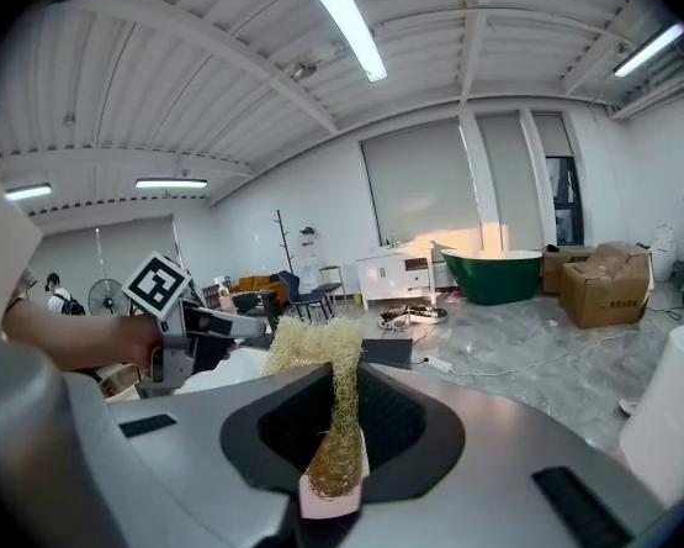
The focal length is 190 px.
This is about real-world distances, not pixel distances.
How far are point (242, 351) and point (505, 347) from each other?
1.784 meters

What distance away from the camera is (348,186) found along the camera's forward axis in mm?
2799

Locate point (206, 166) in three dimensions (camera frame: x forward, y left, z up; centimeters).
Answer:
(238.4, 219.5, 173.2)

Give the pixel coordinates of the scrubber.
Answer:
[324,369]

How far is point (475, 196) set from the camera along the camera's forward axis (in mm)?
2177

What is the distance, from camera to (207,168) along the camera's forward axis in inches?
95.24

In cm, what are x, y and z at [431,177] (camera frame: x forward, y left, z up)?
(236.0, -129.8, 141.1)

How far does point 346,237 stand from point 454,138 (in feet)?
7.369

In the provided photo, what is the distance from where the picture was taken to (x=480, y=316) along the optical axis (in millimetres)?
1666

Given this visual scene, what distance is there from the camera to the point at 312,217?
3.131m

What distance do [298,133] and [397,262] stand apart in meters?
2.527

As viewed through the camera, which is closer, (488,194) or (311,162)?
(488,194)

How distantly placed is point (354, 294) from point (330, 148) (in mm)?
2477

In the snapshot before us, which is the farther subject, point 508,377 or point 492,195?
point 492,195

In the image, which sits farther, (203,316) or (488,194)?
(488,194)

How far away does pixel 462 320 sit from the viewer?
1.696 meters

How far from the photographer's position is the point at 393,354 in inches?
16.64

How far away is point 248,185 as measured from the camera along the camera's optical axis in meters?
3.538
